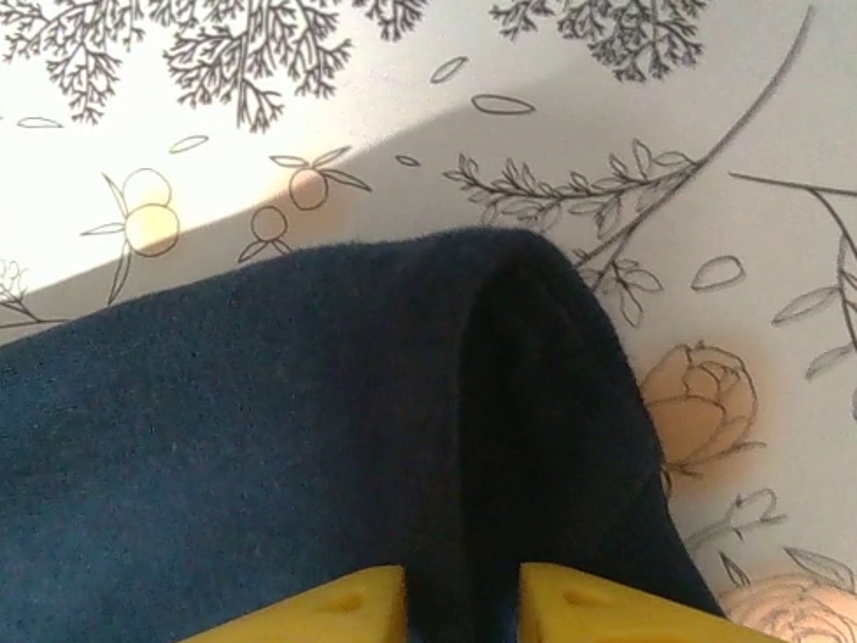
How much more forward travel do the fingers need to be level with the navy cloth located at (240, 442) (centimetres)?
The navy cloth located at (240, 442): 2 cm.
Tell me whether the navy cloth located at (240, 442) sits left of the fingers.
yep
